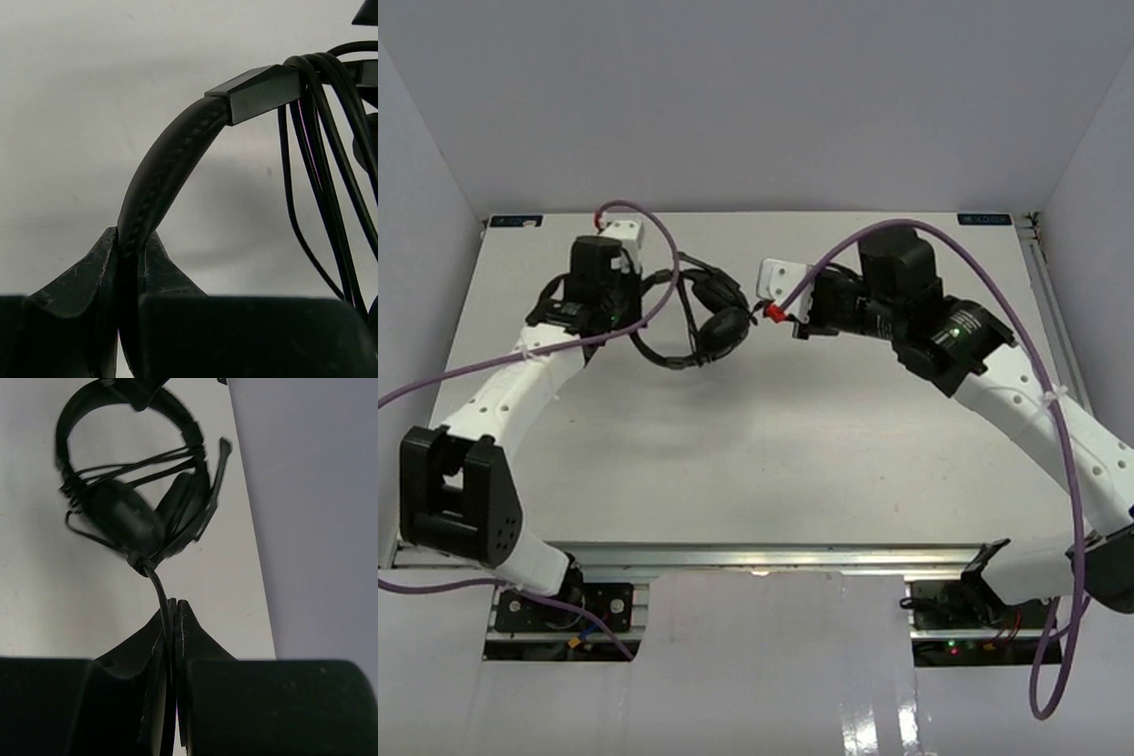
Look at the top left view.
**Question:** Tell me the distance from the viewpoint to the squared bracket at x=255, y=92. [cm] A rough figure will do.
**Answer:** 11 centimetres

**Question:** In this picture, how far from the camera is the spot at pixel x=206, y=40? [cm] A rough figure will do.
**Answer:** 32 centimetres

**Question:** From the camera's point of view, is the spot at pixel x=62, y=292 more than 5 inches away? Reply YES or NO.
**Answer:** NO

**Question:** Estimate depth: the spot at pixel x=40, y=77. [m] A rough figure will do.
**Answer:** 0.30 metres

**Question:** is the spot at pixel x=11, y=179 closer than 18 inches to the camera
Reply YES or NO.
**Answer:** YES

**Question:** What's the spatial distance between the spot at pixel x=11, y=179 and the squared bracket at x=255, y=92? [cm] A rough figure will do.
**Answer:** 25 centimetres

